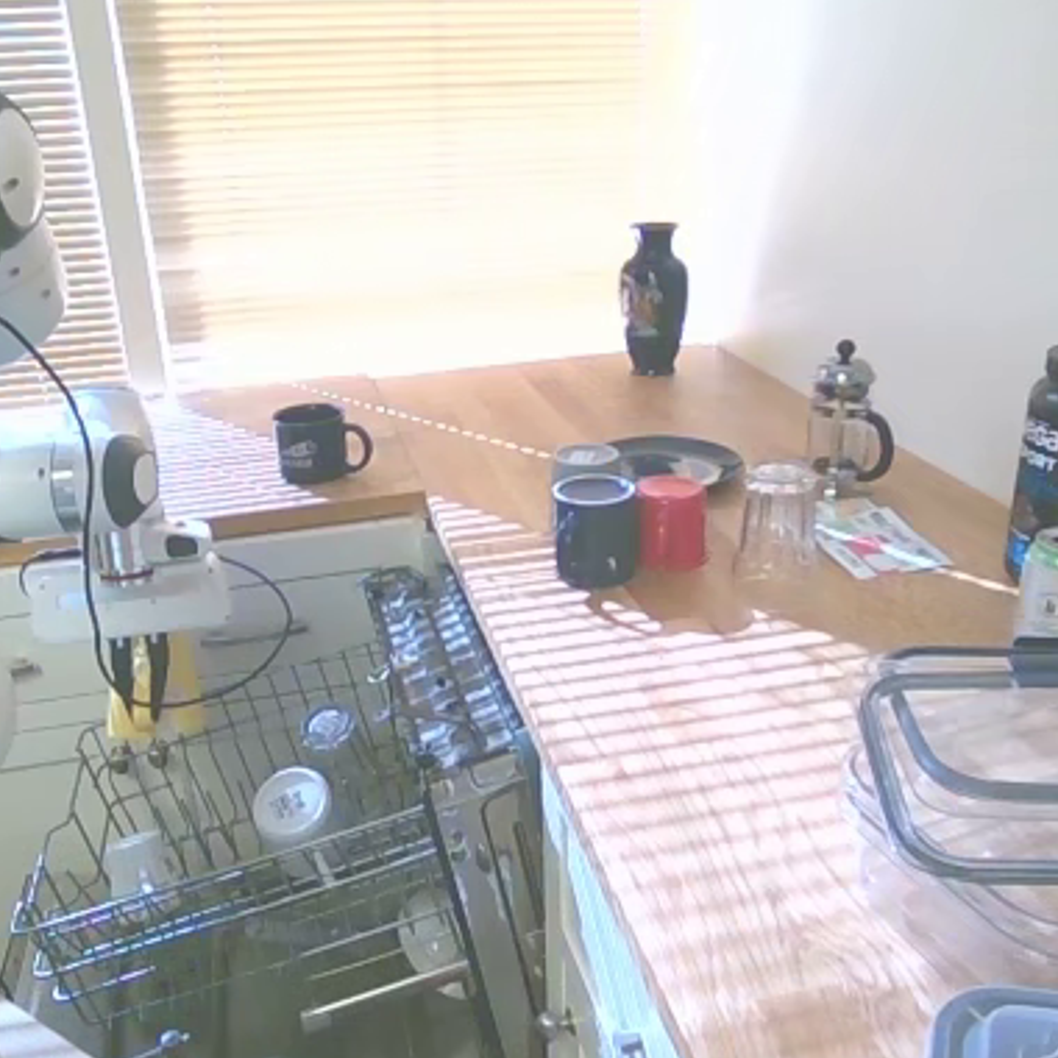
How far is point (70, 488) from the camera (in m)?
0.961
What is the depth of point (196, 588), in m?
1.121
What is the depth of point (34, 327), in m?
0.806
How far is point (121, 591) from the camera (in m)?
1.111
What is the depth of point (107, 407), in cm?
102.7
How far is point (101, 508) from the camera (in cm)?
97.2
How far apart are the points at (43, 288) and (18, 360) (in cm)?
7.0
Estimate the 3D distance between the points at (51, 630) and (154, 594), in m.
0.108
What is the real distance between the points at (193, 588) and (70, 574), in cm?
12.1
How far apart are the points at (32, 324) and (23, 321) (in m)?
0.007
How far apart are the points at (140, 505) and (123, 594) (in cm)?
15.1
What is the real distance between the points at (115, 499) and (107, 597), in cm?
17.4
